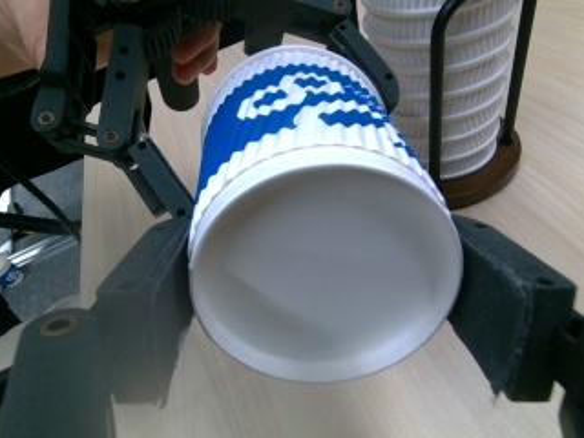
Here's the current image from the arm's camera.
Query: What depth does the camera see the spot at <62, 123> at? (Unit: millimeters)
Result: Around 133mm.
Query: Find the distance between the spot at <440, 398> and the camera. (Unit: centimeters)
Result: Its depth is about 19cm.
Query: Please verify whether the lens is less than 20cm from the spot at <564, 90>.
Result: no
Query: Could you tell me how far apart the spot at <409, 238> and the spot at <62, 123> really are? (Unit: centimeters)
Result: roughly 12cm
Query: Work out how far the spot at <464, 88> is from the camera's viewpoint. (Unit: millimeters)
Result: 212mm.
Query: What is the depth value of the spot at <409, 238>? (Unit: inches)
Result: I'd estimate 3in.
